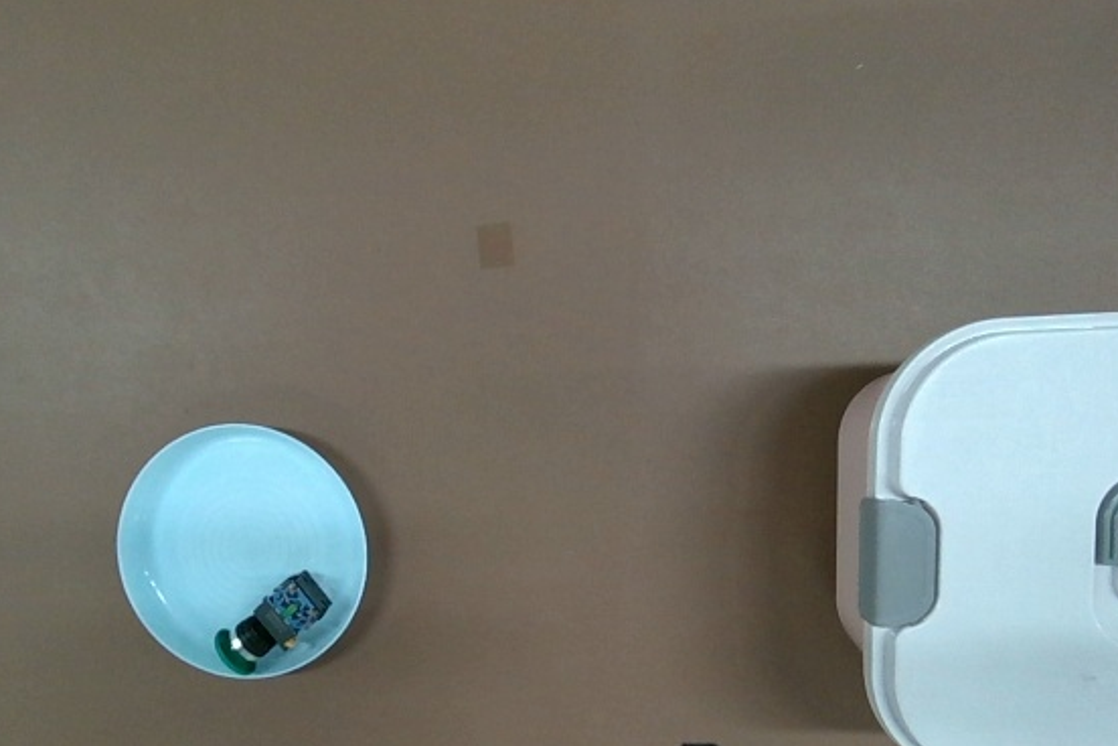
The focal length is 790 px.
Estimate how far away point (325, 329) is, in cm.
55.5
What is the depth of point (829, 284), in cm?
52.4
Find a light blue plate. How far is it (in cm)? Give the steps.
Position in the image: (237, 509)
Edge pixels: (118, 551), (367, 551)
Size in pixels = 367 - 118 = 249 px
Real size ≈ 18.3 cm
Distance from the camera = focal length · real size / size in pixels = 790 · 18.3 / 249 = 58.1 cm
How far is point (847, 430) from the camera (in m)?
0.488
